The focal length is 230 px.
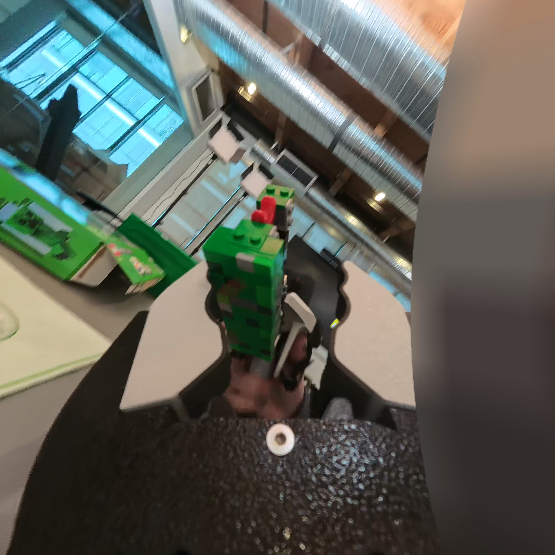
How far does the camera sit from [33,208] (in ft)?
1.010

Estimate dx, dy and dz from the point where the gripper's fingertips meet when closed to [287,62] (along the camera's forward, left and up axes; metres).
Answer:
(2.196, -0.103, 2.154)

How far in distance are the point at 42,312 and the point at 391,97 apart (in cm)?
257.6

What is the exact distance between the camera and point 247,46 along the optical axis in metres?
2.343

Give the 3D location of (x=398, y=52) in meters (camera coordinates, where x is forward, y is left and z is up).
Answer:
(1.674, -0.872, 1.618)

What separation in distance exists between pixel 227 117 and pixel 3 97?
9.024 ft

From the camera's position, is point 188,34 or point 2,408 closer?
point 2,408

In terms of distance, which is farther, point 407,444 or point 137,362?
point 137,362

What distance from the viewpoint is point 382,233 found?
162.48 inches

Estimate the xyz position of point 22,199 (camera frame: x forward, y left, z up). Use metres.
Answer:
(0.304, 0.334, 0.102)

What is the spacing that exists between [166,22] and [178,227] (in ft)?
8.597

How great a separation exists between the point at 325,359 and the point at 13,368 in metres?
4.541

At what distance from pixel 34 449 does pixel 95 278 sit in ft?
0.912

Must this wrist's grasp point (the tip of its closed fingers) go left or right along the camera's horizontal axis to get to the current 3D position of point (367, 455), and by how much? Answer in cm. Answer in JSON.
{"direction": "right", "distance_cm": 1.8}

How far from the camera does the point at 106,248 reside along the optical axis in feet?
1.124

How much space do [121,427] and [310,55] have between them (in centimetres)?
372.8

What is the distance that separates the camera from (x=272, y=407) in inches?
9.00

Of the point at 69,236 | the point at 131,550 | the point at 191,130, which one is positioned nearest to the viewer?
the point at 131,550

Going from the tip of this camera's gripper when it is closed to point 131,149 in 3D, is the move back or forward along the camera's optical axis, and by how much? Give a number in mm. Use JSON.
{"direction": "forward", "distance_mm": 3905}

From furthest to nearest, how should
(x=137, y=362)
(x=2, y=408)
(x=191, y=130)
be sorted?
(x=191, y=130)
(x=2, y=408)
(x=137, y=362)

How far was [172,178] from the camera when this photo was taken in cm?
411.5

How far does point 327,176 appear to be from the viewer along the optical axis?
4066mm

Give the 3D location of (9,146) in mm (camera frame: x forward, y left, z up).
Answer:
(2387, 2745, 1344)

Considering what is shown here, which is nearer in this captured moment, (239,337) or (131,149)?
(239,337)

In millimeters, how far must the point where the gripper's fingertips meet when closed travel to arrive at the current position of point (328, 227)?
4638

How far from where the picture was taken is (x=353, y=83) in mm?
2666

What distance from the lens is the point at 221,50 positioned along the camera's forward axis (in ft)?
8.381
